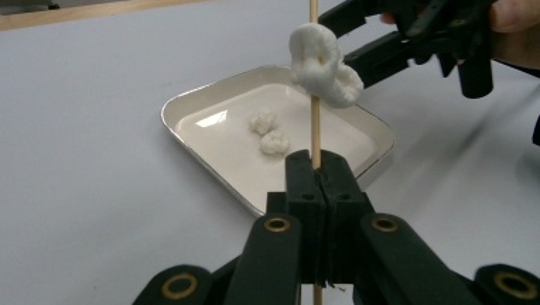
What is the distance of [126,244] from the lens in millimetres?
175

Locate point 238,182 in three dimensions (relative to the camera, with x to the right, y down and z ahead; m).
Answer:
(-0.022, 0.021, 0.217)

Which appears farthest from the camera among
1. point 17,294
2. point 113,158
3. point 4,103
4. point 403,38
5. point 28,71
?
point 28,71

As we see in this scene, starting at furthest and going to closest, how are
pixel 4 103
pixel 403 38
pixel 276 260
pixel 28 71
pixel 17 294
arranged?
pixel 28 71 → pixel 4 103 → pixel 403 38 → pixel 17 294 → pixel 276 260

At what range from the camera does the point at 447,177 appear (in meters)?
0.250

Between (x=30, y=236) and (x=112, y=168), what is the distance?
0.060 meters

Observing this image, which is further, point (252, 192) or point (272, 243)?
point (252, 192)

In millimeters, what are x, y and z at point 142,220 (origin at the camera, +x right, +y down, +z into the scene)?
(-78, 42, 188)

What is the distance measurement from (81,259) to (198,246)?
0.061 m

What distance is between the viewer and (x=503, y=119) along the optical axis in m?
0.329

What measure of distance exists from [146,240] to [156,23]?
1.026 ft

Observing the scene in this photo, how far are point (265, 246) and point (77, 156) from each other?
0.679 ft

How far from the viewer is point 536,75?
0.437 metres

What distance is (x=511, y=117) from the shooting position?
334 millimetres

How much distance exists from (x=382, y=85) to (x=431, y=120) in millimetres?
72

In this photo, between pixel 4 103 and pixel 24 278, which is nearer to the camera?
pixel 24 278

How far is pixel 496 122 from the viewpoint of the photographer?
32.4cm

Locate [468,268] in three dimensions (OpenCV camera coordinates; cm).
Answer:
(12.7, 7.5, 18.9)

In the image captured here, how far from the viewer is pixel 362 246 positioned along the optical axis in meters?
0.067

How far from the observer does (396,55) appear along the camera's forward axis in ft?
0.666

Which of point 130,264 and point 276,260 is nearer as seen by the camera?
point 276,260

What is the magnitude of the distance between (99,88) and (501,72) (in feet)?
1.652

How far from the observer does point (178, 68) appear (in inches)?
12.73
